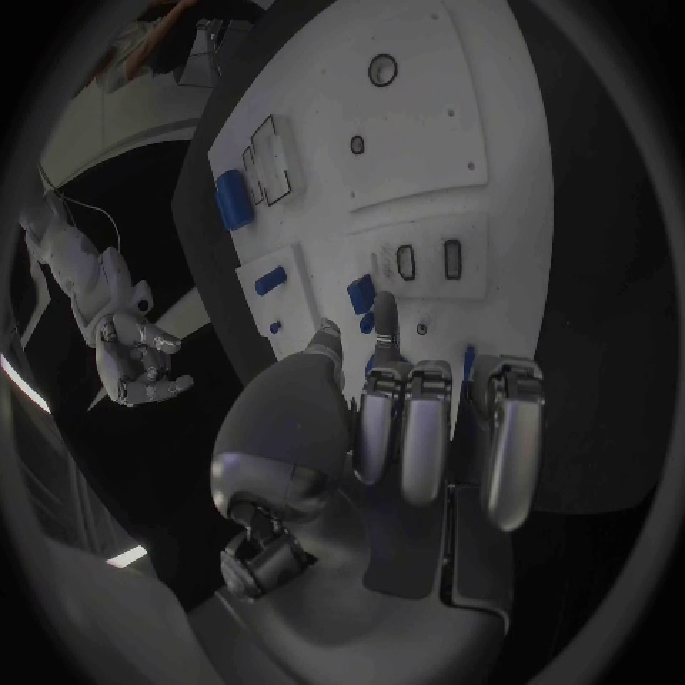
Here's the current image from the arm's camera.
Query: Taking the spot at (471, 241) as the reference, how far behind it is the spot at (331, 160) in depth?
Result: 2.8 centimetres.
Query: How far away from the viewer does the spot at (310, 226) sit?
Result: 18.8 centimetres.
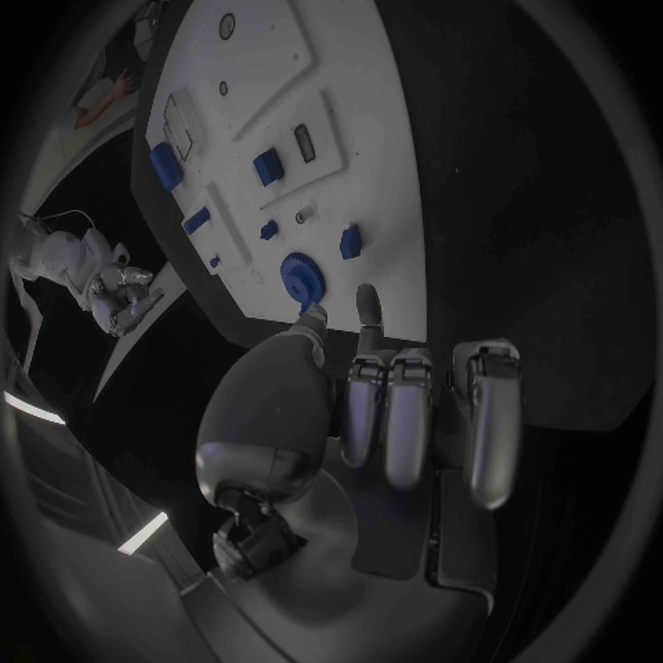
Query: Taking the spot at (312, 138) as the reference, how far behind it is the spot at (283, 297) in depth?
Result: 17.7 centimetres.
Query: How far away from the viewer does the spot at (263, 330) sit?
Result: 42.2 centimetres.
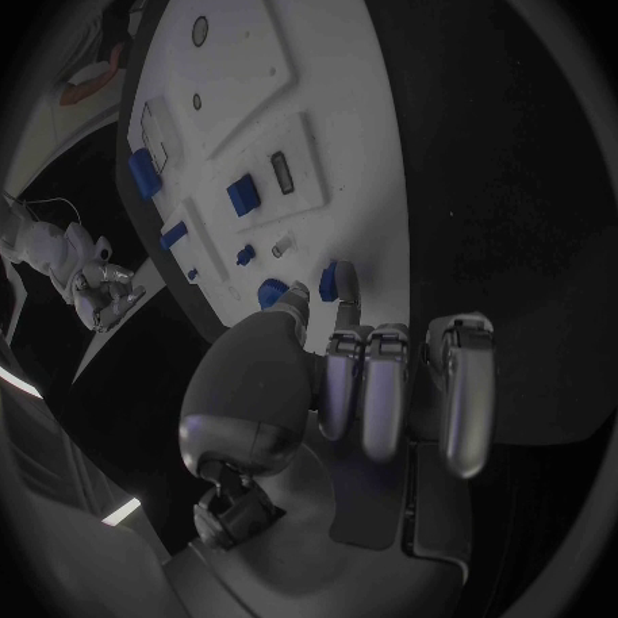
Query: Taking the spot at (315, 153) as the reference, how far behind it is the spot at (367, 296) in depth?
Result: 5.2 centimetres.
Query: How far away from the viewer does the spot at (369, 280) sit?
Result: 14.0 centimetres.
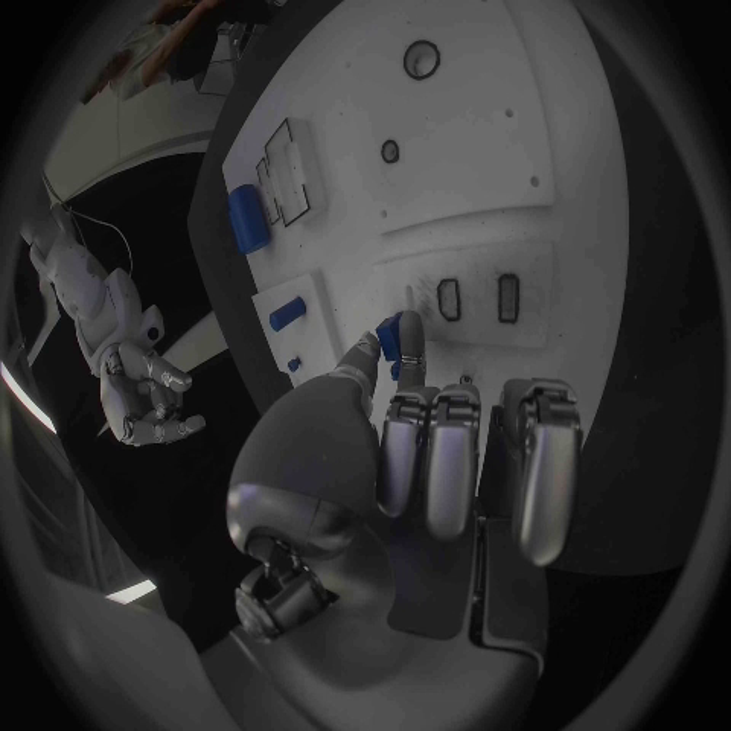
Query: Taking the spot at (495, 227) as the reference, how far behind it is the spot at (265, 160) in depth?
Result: 5.1 centimetres.
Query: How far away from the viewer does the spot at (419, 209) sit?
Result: 10.9 centimetres.
